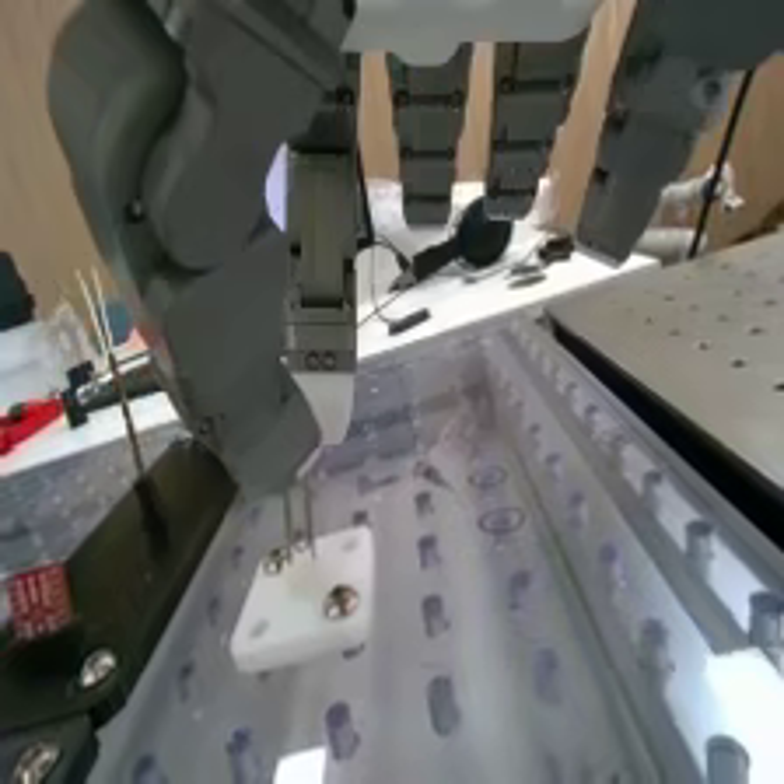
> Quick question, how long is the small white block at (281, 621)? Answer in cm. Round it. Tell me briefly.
Estimated 4 cm.
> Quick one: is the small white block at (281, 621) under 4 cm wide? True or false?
true
